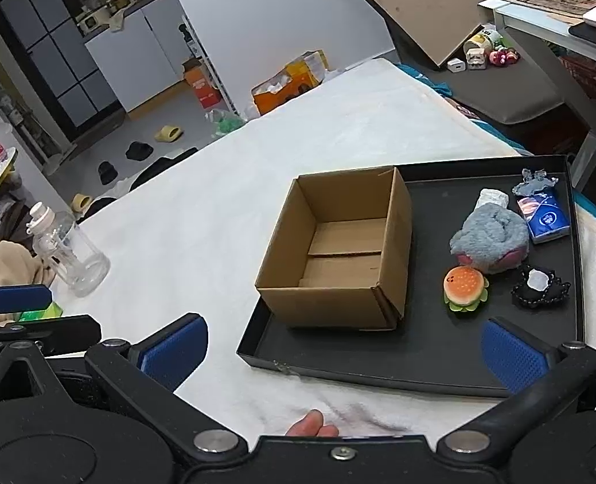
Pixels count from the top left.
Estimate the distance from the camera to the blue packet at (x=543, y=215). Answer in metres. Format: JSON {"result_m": 0.488}
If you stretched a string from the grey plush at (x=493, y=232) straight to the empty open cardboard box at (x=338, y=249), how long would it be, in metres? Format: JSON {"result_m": 0.232}
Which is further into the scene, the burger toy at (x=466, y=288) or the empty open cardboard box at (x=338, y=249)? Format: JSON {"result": "empty open cardboard box"}
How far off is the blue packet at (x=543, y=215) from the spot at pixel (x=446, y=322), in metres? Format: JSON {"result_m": 0.191}
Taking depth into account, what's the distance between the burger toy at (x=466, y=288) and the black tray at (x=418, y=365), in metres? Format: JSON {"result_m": 0.106}
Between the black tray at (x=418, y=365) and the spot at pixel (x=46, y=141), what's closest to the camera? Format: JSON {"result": "black tray at (x=418, y=365)"}
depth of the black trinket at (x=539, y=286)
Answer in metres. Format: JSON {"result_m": 0.436}
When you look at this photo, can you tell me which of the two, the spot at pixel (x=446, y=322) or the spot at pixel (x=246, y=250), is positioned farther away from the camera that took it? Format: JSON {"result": "spot at pixel (x=246, y=250)"}
